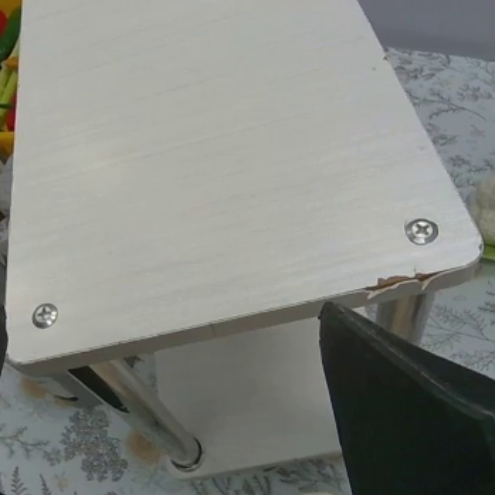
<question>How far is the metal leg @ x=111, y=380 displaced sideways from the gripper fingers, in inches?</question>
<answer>left by 1.1</answer>
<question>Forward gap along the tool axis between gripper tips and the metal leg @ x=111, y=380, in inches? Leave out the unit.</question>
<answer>2.2</answer>
